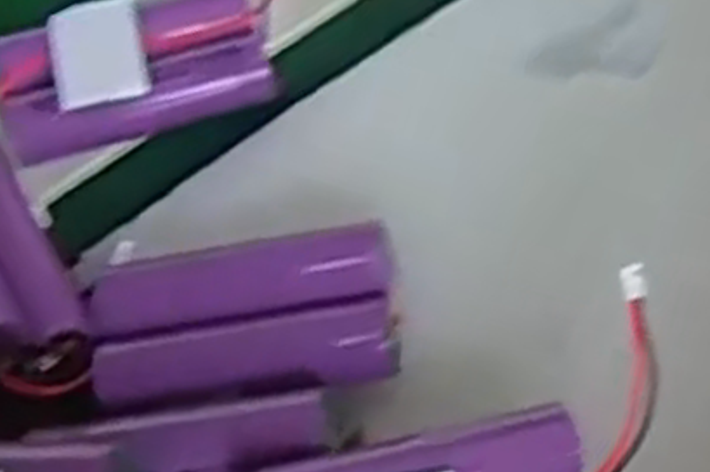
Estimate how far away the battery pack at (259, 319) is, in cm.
29.5
